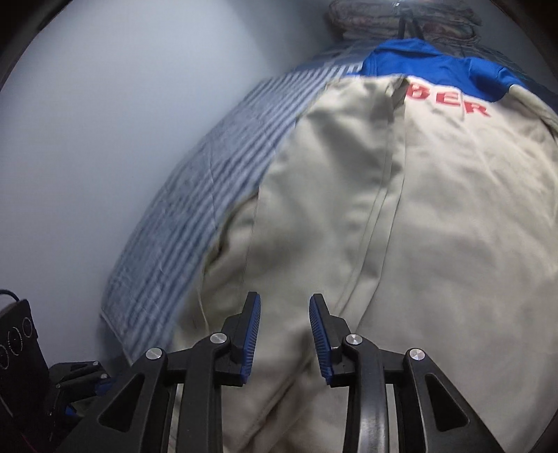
The distance between the lens and pixel (100, 255) is 34 centimetres.
The camera is separated from pixel (321, 169) by 17 centimetres.
Pixel (274, 135) sits deeper in the scene than pixel (422, 269), by 17 centimetres.
Pixel (114, 194) sits deeper in the scene than pixel (297, 240), by 19 centimetres.
Pixel (160, 260) is at a depth of 24 centimetres.
